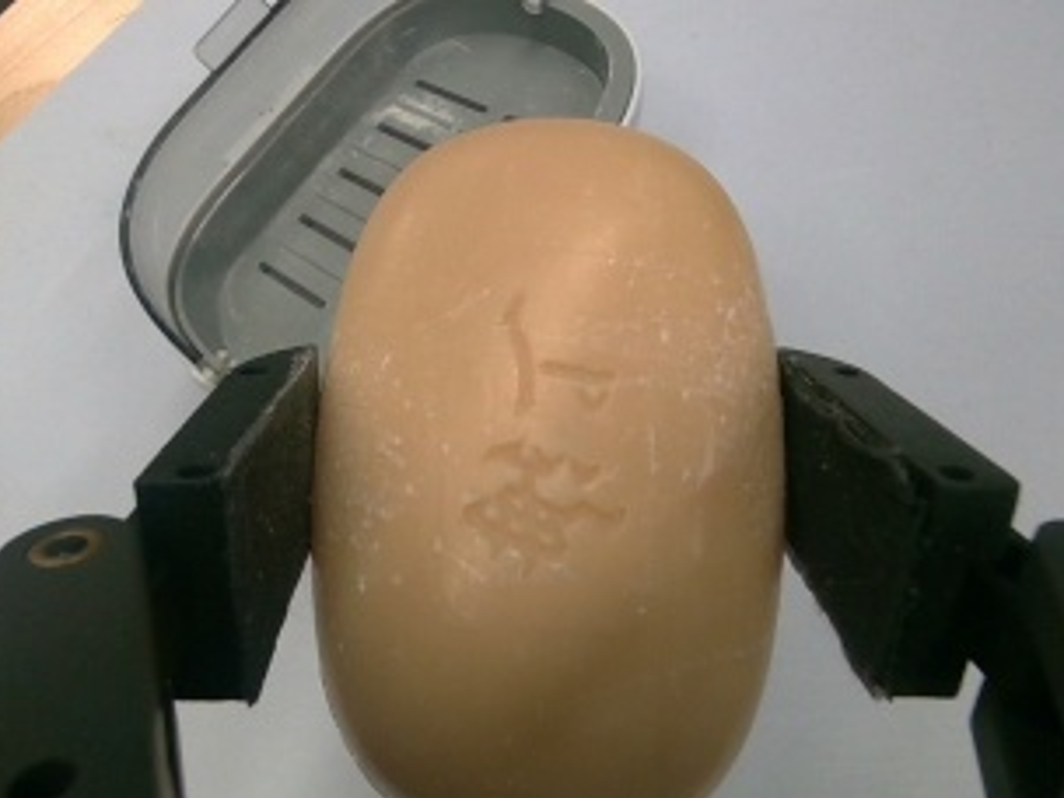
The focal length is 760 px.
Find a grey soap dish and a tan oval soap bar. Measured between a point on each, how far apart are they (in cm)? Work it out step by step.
Grey soap dish: at (351, 78), depth ≈ 19.8 cm
Tan oval soap bar: at (547, 495), depth ≈ 7.6 cm
Difference across the image ≈ 10.6 cm
Depth difference = 19.8 - 7.6 = 12.2 cm
Straight-line distance = sqrt(difference across the image^2 + depth difference^2) = sqrt(10.6^2 + 12.2^2) = 16.2 cm
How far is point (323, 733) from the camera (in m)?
0.195
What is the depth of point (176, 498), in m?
0.069
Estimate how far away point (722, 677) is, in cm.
8.0
